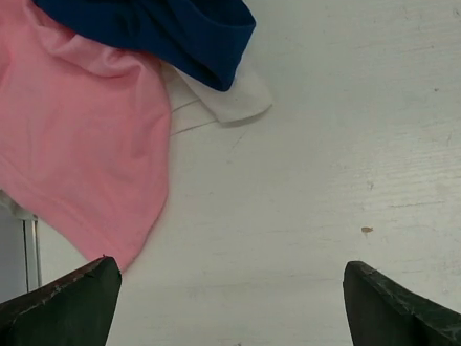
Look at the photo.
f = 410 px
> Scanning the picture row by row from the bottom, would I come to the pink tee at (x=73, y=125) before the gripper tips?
No
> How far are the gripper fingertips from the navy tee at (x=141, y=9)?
21.4 cm
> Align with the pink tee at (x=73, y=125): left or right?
Left
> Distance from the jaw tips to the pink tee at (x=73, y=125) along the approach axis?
16.7 cm
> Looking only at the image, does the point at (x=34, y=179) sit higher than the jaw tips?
Yes
